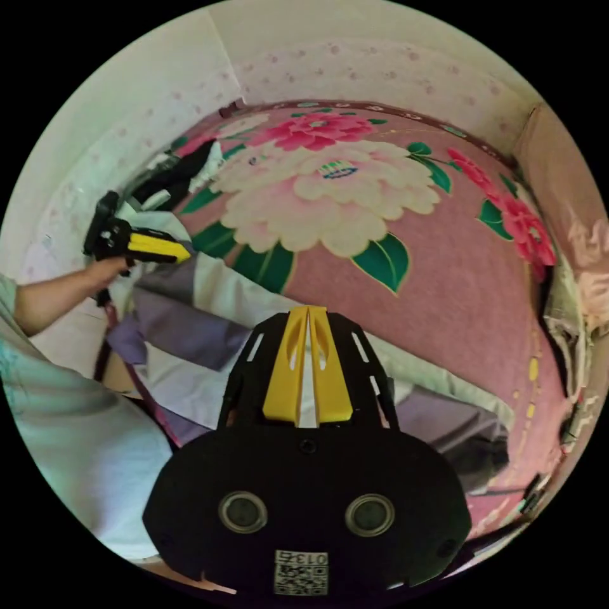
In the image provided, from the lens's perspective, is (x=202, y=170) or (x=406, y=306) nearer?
(x=406, y=306)

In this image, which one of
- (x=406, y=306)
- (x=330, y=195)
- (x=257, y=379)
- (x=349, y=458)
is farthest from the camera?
(x=330, y=195)

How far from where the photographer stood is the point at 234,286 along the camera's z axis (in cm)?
32.2

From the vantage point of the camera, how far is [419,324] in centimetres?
29.1

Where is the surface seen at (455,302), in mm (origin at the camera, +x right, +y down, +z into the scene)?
(316, -11, 294)

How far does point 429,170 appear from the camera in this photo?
43.8cm

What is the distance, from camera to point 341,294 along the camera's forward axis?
32.7cm

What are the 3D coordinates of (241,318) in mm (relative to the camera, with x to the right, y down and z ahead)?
(-112, 17, 294)

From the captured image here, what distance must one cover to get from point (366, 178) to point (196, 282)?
0.558m

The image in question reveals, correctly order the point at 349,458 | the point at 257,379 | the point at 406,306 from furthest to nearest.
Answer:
the point at 406,306 > the point at 257,379 > the point at 349,458

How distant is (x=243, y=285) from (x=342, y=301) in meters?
0.188

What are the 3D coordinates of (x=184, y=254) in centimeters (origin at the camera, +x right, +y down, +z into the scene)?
(-28.2, -12.5, 34.5)

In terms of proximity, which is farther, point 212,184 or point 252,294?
point 212,184

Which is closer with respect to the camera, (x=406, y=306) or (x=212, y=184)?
(x=406, y=306)

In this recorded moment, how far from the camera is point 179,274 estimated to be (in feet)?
1.072

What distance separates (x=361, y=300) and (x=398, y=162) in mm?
592

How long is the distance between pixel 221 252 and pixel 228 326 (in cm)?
26.1

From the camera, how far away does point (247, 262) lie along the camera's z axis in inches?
15.11

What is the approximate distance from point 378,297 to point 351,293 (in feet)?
0.174

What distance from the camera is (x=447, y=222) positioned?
0.359 meters

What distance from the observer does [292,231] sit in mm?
397

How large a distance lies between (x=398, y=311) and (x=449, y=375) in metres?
0.157

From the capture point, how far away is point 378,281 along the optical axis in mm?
327
